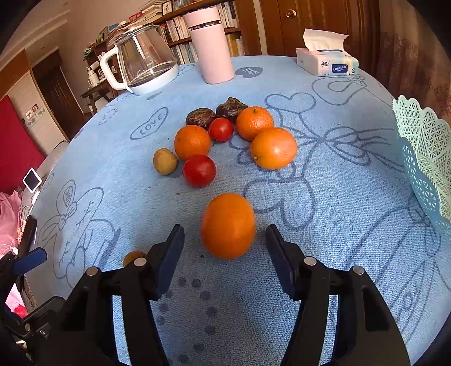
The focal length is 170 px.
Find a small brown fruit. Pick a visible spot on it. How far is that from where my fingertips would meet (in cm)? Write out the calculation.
Where the fingertips would meet: pixel (225, 232), depth: about 12.9 cm
Small brown fruit: pixel (165, 161), depth: about 16.3 cm
Forward = object depth - fingertip depth = 16.3 - 12.9 = 3.4 cm
Right of the fingertips: about -5.9 cm
Down from the fingertips: about -5.9 cm
Total distance = sqrt(forward^2 + right^2 + down^2) = sqrt(3.4^2 + (-5.9)^2 + (-5.9)^2) = 9.0 cm
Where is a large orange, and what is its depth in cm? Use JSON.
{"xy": [228, 225], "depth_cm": 9.9}
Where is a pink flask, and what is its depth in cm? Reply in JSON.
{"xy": [212, 45], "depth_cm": 23.7}
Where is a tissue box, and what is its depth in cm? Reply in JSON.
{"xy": [327, 60], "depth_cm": 23.2}
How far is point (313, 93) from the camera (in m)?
0.218
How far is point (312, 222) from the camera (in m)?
0.117
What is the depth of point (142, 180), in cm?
18.1
